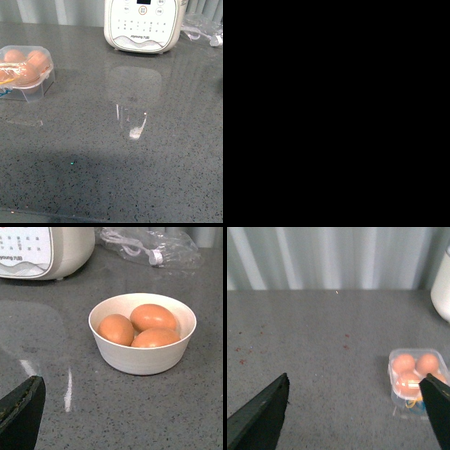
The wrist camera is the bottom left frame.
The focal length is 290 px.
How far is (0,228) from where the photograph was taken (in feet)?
1.463

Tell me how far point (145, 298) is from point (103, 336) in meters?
0.087

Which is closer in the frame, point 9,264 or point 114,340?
point 114,340

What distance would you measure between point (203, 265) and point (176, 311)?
0.284m

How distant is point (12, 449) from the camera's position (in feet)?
0.272

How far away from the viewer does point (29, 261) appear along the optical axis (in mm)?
467

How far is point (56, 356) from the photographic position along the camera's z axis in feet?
1.132

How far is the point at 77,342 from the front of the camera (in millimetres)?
364

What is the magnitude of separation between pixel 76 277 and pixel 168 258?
0.619 ft

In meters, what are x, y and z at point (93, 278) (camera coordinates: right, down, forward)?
(-0.031, -0.109, 0.526)

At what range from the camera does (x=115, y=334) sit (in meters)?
0.308

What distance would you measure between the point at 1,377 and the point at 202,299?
0.313 metres

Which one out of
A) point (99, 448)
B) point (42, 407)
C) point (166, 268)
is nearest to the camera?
point (42, 407)

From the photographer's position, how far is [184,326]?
12.94 inches

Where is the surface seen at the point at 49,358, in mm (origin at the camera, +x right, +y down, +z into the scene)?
(-70, 23, 340)

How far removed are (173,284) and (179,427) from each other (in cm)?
30.9

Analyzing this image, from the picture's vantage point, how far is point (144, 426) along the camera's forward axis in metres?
0.257

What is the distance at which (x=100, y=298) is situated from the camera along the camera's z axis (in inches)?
18.22

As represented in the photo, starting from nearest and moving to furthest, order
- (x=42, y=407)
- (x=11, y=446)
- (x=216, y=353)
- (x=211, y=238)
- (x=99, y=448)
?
1. (x=11, y=446)
2. (x=42, y=407)
3. (x=99, y=448)
4. (x=216, y=353)
5. (x=211, y=238)

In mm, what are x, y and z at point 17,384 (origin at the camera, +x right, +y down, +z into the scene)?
(-95, 46, 308)

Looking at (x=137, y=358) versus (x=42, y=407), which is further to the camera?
(x=137, y=358)

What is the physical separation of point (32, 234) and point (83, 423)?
12.20 inches

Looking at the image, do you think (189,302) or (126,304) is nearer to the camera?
(126,304)
